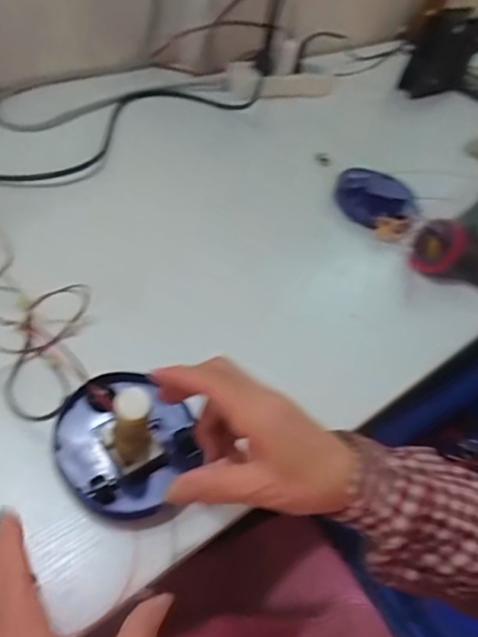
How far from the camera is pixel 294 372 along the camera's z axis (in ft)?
2.14

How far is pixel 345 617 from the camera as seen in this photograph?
0.49 metres

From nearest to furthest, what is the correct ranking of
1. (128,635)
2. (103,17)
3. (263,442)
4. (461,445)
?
(128,635), (263,442), (103,17), (461,445)

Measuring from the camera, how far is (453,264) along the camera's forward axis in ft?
1.97

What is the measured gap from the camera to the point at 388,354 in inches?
25.03

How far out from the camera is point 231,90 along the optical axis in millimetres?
774

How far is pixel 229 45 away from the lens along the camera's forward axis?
2.491 feet

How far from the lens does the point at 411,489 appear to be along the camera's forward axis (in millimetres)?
299

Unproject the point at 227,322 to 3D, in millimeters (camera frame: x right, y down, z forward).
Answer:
(-15, 8, 641)

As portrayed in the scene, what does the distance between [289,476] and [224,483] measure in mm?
39

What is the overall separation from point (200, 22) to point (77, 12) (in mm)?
176

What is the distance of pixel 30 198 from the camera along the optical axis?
0.55 meters

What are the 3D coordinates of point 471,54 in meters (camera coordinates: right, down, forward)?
(0.393, -0.444, 0.940)

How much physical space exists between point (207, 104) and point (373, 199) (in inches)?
10.82

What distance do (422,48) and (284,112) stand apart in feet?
0.99

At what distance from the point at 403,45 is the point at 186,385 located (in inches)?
36.57

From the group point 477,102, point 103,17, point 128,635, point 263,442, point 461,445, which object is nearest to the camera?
point 128,635

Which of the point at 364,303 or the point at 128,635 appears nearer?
the point at 128,635

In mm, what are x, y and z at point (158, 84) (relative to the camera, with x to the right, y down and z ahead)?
(-114, -323, 737)

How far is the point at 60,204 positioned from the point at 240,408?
0.38 m

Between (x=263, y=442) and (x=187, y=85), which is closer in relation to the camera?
(x=263, y=442)

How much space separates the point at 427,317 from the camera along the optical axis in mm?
613
